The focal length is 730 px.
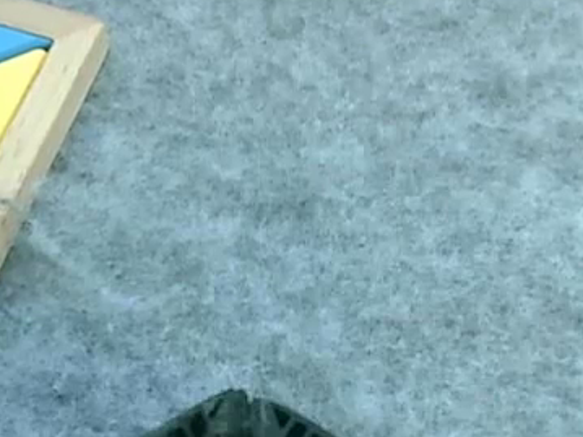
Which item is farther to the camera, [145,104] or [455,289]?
[145,104]

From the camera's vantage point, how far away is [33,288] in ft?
0.539

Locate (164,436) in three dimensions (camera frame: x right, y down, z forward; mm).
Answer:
(-20, 34, 112)

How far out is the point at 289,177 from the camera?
176 mm

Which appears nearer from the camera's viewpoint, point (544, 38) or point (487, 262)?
point (487, 262)

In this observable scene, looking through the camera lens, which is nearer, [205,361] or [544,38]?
[205,361]

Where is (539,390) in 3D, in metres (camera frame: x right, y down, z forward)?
(0.053, 0.037, 0.155)

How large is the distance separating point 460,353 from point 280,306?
41 mm

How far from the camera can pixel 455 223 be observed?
17.1cm

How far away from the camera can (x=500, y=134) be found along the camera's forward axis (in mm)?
181

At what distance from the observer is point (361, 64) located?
189 millimetres

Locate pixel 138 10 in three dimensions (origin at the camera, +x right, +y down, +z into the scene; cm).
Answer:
(-4.0, -5.4, 19.7)

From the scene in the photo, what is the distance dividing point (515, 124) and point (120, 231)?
0.324ft

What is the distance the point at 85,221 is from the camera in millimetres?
171

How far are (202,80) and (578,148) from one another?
0.094 metres

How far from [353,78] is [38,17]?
3.15 inches

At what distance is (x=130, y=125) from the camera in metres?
0.182

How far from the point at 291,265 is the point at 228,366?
27 millimetres

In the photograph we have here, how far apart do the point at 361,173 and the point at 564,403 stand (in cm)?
6.9

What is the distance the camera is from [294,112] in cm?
18.3

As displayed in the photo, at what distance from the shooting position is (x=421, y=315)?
6.35 inches
